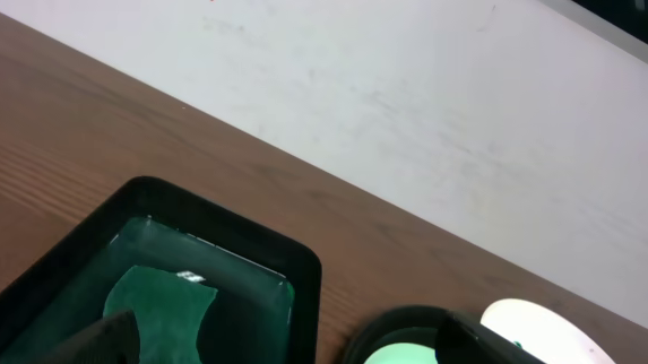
Which side would I find the green sponge at x=169, y=301 on relative to my fingers, left or right?
left
